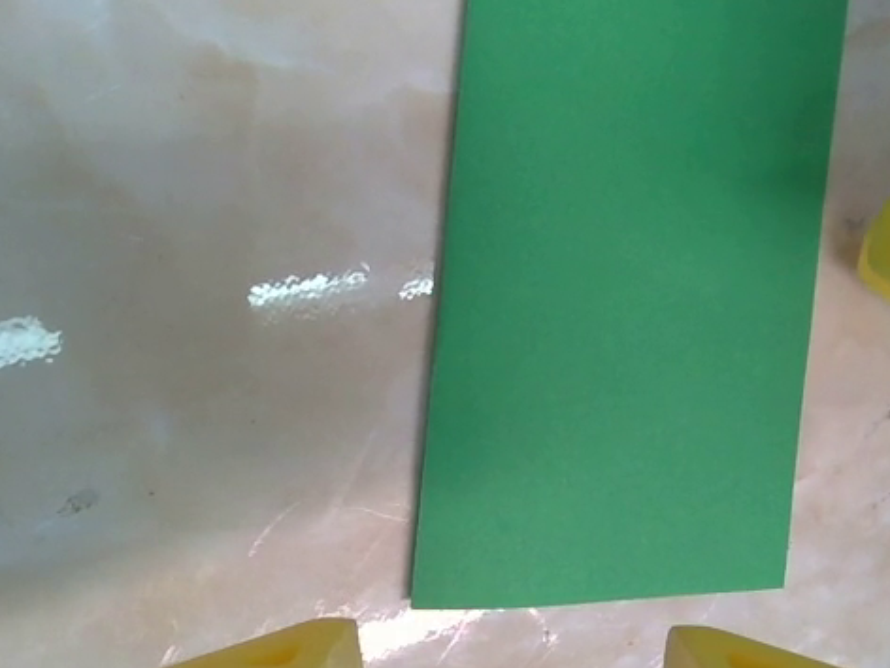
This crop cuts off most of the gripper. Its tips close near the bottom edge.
Is the fingertip distance to the green paper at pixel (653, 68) shorter than 0.2 meters? Reply YES or NO. -> YES
